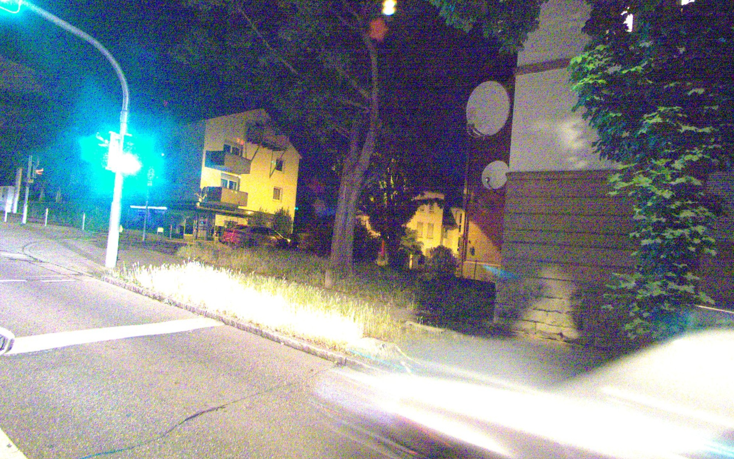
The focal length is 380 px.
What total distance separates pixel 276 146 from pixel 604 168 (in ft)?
98.5

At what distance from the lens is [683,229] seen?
12.7ft

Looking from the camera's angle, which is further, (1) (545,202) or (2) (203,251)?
(2) (203,251)

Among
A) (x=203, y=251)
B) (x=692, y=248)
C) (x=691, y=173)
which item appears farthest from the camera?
(x=203, y=251)

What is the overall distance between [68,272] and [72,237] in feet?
30.6

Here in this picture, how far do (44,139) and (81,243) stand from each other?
45.5 feet

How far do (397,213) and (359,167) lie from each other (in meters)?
12.0

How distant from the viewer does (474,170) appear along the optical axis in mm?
22327

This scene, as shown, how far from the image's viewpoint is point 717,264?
18.5ft

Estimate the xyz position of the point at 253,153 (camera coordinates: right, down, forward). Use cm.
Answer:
(-1019, -732, 3334)

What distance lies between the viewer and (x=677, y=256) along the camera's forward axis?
3653 millimetres

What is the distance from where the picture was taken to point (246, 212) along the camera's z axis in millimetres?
33349

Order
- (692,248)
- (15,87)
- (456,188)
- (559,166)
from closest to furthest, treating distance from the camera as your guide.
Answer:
(692,248) → (559,166) → (15,87) → (456,188)

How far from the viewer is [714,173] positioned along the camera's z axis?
4.02 m

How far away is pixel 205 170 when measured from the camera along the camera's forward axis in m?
29.4

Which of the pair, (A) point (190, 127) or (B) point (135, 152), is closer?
(B) point (135, 152)

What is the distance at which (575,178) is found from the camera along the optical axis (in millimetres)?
6762

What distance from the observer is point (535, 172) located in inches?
278

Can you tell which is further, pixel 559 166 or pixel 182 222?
pixel 182 222

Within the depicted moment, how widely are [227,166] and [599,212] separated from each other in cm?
2792

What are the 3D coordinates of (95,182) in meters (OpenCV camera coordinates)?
(-27.53, -5.59, 38.02)

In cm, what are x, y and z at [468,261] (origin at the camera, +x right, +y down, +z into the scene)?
(586, 119, 2212)

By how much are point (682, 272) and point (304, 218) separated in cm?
5129
